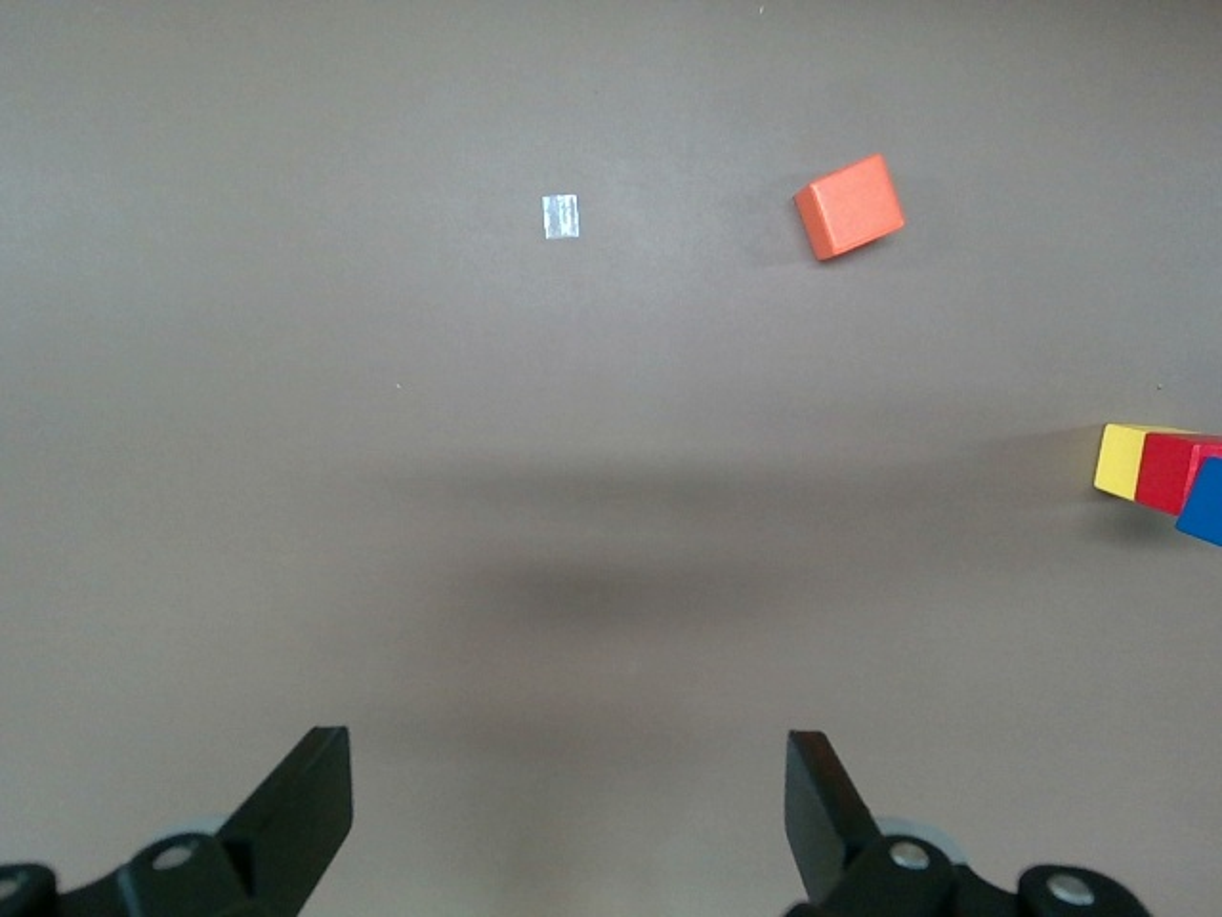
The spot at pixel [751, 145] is zero centimetres above the tabletop.
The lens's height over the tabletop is fifty-five centimetres.
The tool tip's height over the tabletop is forty-one centimetres.
